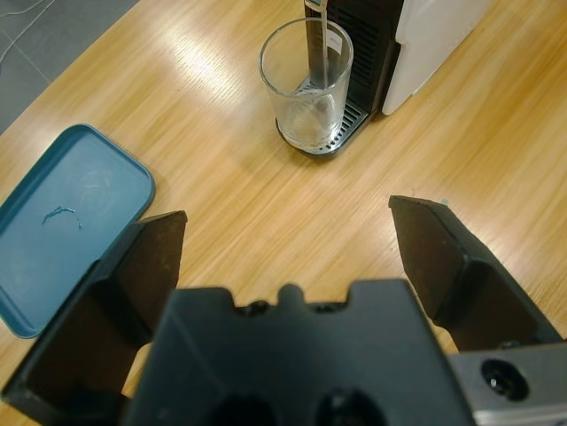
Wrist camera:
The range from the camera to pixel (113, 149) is 33.3 centimetres.
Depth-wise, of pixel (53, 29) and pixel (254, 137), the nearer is pixel (254, 137).
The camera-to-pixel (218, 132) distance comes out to 32.3 centimetres.
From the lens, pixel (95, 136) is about 34.3 centimetres away.
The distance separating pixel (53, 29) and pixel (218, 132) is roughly 216.3 centimetres.
